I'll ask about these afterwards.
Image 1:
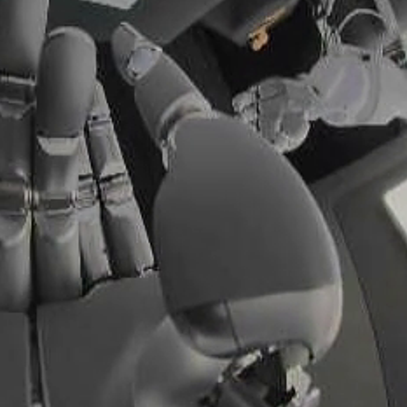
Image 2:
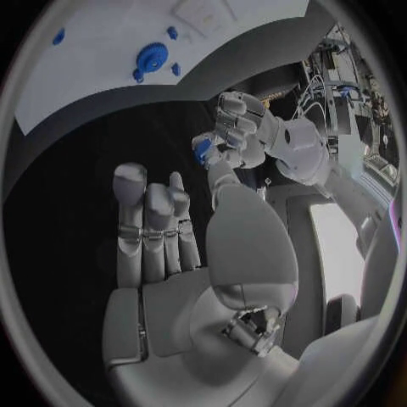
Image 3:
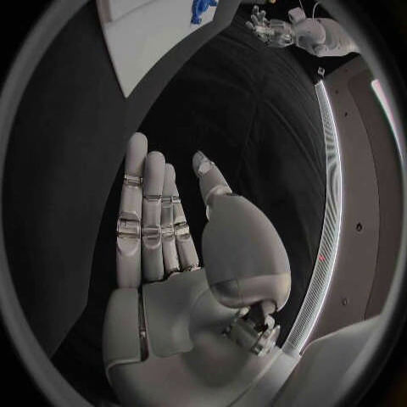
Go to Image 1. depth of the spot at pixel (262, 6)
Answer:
119.5 centimeters.
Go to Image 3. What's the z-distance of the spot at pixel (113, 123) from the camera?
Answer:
14.6 centimeters.
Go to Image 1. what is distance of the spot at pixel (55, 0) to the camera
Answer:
20.2 centimeters.
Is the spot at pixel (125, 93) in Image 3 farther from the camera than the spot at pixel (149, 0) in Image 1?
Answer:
No.
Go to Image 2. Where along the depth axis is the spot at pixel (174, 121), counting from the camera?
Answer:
79.3 centimeters.
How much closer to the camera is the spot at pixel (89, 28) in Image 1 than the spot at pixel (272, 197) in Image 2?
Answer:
216.0 centimeters.
